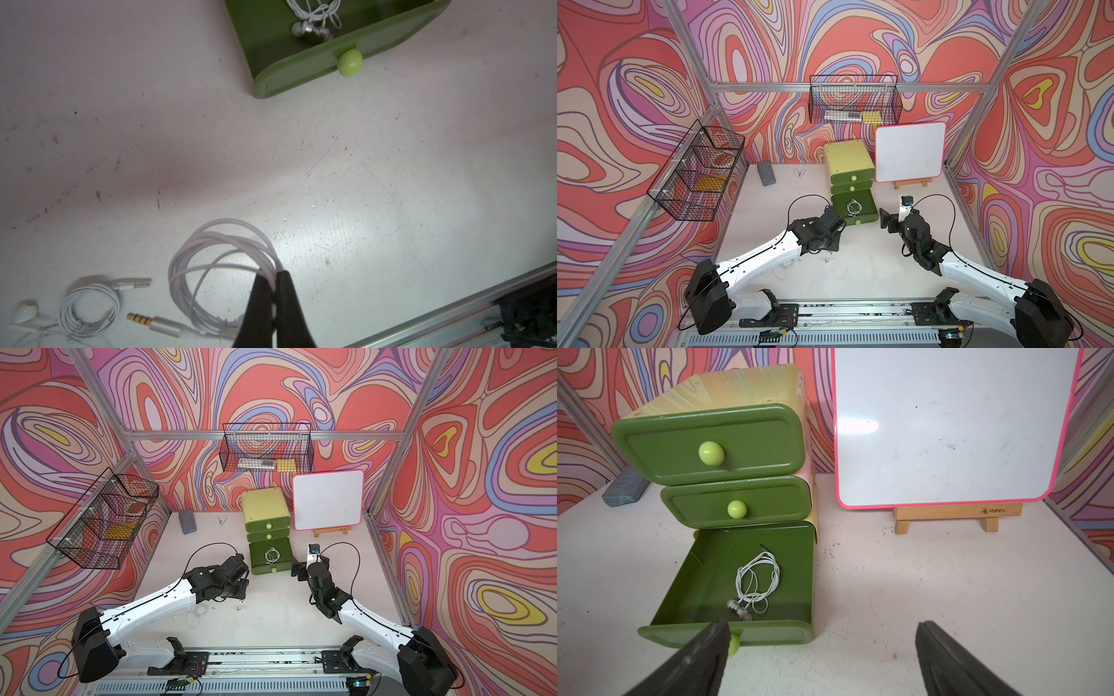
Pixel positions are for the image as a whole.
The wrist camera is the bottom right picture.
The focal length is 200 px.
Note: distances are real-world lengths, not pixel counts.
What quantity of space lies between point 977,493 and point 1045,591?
0.155m

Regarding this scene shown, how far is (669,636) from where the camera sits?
223 millimetres

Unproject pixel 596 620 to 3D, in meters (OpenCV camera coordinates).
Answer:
(-0.349, 0.140, 0.296)

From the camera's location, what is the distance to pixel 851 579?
0.309m

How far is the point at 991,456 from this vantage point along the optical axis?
31.2 centimetres

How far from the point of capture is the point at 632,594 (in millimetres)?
322

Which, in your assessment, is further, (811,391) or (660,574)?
(811,391)

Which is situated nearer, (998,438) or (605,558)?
(998,438)

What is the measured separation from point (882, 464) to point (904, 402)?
3.57 inches

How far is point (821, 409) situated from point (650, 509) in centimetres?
47.7

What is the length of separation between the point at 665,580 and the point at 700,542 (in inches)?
3.41

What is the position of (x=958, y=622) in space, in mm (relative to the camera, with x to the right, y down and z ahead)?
(175, 124, 256)

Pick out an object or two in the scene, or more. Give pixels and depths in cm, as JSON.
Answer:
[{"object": "bottom drawer", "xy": [678, 583], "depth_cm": 28.4}]

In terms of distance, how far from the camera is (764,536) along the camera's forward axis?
0.383 m

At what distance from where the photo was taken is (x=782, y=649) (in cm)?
25.0

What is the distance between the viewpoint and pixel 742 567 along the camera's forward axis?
0.330m

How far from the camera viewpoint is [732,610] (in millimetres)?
283
